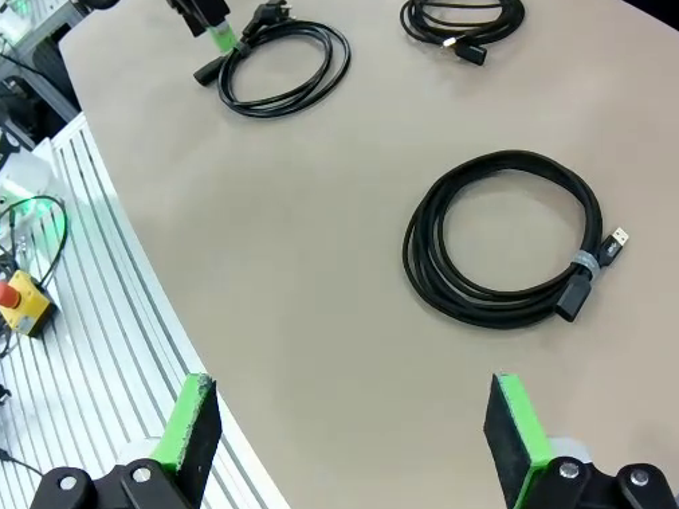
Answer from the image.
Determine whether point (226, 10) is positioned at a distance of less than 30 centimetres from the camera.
no

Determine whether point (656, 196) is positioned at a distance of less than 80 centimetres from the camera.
yes

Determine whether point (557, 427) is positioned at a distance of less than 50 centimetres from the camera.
yes

